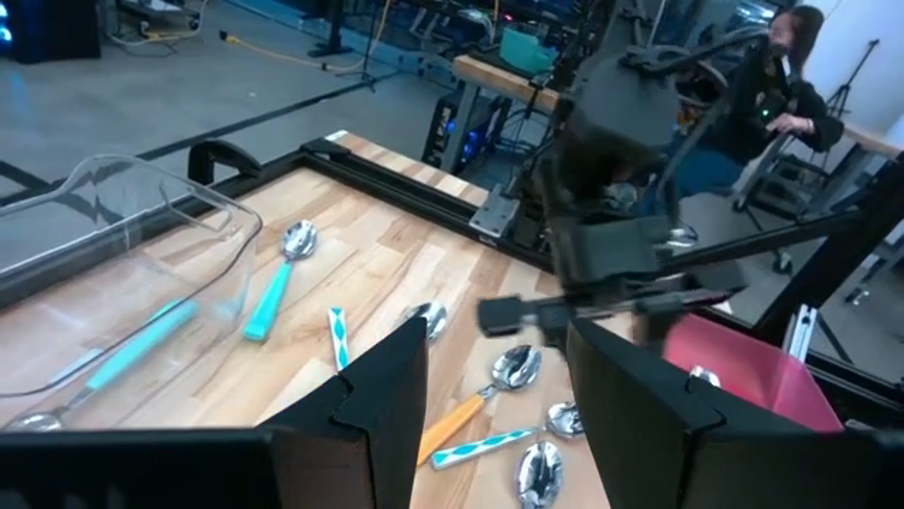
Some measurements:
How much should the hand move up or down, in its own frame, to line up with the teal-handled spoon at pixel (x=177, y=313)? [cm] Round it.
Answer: 13 cm down.
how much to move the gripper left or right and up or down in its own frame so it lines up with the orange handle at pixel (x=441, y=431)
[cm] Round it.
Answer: 2 cm left / 22 cm down.
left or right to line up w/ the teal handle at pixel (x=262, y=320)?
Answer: Left.
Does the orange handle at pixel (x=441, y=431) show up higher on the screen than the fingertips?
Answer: No.
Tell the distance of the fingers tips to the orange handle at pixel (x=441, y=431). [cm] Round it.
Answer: ~31 cm.
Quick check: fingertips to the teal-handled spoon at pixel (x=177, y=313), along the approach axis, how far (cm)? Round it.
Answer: ~28 cm.
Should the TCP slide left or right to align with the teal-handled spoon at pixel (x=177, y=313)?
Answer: Left.
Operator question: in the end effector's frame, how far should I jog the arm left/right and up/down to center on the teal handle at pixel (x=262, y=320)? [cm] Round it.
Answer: 19 cm left / 14 cm down.
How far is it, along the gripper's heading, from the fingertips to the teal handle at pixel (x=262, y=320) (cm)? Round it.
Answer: ~28 cm.
